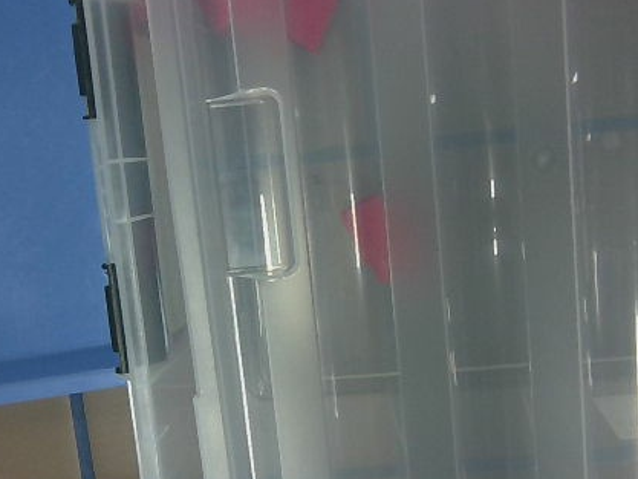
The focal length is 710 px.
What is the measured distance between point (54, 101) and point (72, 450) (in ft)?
0.82

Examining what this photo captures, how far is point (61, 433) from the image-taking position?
51.7cm

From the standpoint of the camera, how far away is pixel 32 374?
1.616 feet

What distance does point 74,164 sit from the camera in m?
0.49

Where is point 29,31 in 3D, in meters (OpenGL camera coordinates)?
(-0.194, 0.139, -0.480)

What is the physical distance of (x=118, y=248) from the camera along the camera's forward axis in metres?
0.31

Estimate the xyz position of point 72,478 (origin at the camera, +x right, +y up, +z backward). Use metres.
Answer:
(-0.182, -0.176, -0.522)

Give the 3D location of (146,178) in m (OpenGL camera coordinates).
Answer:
(-0.078, 0.027, -0.321)

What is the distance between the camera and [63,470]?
20.52 inches

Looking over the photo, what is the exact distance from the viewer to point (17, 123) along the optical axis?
48.8 centimetres

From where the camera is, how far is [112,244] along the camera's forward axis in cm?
31.1

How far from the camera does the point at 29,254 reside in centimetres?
50.0

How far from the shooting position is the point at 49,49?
0.48 m

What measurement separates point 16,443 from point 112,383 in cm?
10.2

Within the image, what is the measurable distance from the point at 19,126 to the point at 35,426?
0.707ft
